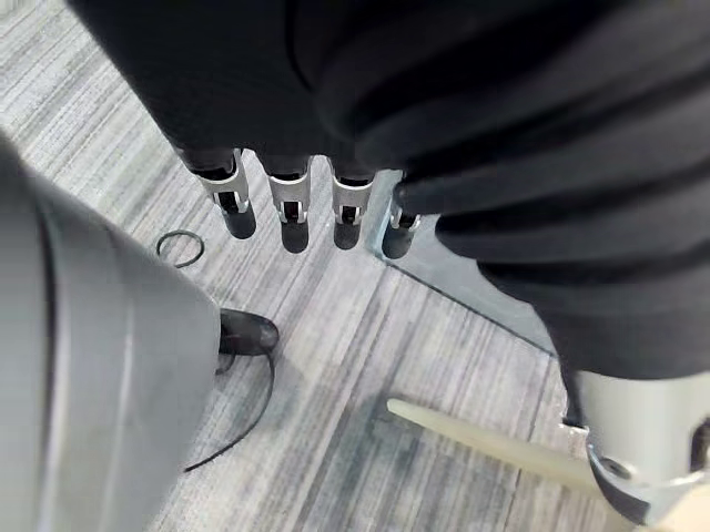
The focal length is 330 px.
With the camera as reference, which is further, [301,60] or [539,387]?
[539,387]

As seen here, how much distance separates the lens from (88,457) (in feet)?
0.529

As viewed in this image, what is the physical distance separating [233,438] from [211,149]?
52.6cm

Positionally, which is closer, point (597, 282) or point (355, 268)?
point (597, 282)

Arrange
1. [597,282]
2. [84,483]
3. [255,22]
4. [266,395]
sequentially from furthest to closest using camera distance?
[266,395] > [84,483] > [597,282] > [255,22]

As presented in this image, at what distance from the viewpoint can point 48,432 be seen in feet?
0.471

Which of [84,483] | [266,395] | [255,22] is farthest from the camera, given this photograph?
[266,395]

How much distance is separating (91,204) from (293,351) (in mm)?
397

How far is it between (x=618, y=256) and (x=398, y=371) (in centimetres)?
55.5

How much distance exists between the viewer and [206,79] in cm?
7.7

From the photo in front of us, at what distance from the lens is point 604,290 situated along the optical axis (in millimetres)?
88

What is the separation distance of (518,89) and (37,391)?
0.654 feet

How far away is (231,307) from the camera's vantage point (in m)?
0.556

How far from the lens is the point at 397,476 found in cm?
56.6

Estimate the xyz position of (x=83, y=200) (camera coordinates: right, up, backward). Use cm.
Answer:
(-44.2, 12.0, -53.3)

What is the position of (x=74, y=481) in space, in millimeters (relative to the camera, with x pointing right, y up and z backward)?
(-136, -97, -157)

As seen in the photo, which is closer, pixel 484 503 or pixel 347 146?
pixel 347 146

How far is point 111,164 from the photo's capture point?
0.555m

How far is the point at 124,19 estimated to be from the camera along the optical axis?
0.064 meters

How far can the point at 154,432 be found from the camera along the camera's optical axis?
20.1 cm

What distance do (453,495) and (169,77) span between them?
0.692 m

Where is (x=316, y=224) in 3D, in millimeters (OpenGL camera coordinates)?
(-87, 97, -631)

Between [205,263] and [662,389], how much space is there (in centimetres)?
57.9
